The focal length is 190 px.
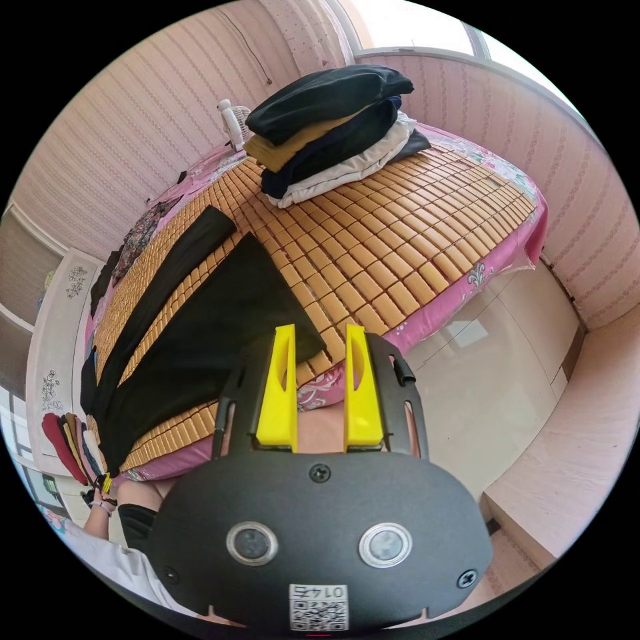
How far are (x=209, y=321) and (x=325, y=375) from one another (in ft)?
0.645

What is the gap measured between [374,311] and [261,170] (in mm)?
523

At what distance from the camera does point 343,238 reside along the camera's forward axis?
9.30 inches

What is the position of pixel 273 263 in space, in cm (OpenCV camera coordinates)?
(-6.8, -9.2, 25.6)

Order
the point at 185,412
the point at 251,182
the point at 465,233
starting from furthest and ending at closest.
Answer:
1. the point at 251,182
2. the point at 185,412
3. the point at 465,233

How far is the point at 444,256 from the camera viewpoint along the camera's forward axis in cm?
18.7

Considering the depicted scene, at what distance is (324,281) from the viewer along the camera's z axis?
22.4 centimetres

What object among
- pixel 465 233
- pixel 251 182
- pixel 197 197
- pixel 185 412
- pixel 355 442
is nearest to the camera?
pixel 355 442

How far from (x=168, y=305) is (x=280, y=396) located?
402mm

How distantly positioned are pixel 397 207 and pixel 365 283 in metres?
0.140

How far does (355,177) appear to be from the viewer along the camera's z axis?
0.849 feet

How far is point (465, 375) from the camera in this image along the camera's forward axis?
544mm

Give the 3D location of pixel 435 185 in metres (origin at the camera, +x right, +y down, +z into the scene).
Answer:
(0.192, -0.238, 0.225)

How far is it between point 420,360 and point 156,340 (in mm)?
769

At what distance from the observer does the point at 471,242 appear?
0.181 meters

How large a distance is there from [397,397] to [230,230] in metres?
0.400

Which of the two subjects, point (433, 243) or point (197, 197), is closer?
point (433, 243)

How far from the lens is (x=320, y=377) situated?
199mm

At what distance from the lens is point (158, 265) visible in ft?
1.374

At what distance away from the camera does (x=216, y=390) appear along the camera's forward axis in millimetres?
223

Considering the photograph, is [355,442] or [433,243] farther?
[433,243]

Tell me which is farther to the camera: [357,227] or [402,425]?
[357,227]

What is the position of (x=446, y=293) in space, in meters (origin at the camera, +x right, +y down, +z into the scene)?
(0.146, -0.040, 0.188)
